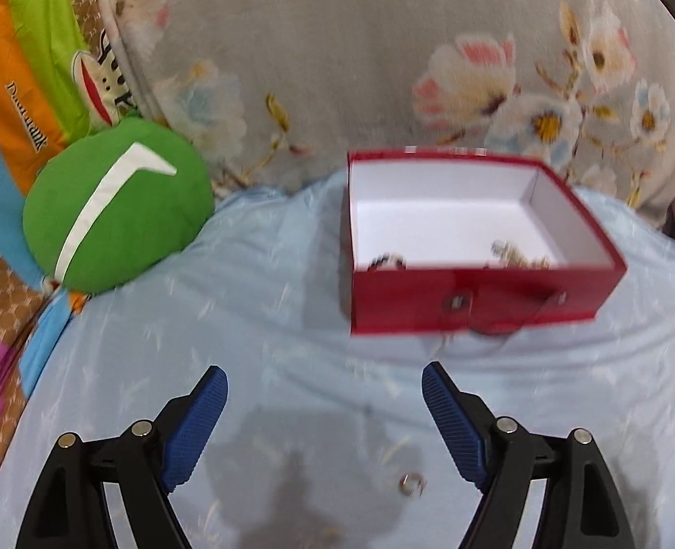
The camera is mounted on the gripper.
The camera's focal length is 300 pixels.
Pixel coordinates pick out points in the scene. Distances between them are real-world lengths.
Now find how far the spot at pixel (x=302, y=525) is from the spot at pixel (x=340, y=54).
54.1 cm
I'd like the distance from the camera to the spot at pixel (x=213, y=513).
15.7 cm
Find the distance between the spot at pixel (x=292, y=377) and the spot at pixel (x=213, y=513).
14.6 cm
